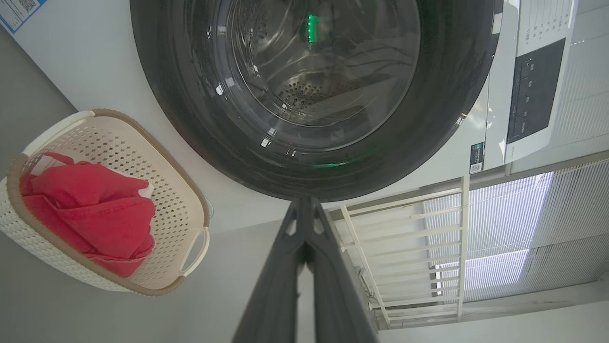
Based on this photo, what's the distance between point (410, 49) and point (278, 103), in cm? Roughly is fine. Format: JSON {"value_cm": 23}
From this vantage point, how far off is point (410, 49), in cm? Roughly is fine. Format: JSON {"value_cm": 33}
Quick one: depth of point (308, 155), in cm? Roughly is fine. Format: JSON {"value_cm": 44}
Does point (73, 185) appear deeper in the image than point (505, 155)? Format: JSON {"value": false}
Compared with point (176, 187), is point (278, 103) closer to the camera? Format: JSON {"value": true}
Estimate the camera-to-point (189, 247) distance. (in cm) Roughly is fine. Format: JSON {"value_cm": 47}
